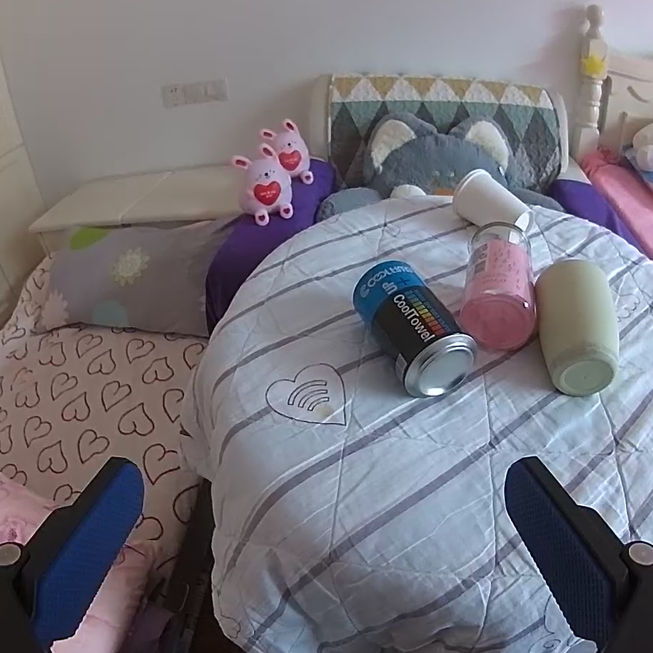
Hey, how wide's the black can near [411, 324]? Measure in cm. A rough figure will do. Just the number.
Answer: 6
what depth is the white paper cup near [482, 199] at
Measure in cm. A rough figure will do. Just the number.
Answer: 50
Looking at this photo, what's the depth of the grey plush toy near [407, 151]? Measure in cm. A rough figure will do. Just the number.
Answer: 101
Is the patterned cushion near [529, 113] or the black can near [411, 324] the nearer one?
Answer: black can
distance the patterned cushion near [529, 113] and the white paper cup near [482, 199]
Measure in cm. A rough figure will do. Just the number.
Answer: 77
